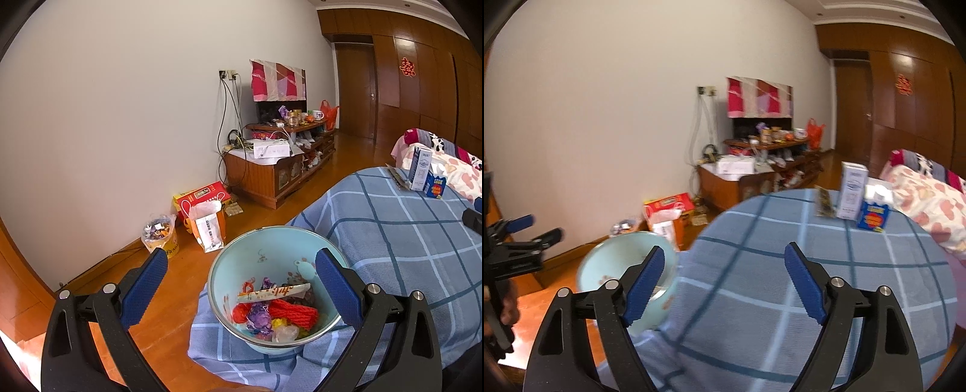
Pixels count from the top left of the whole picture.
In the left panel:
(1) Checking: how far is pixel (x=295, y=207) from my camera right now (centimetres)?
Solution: 142.4cm.
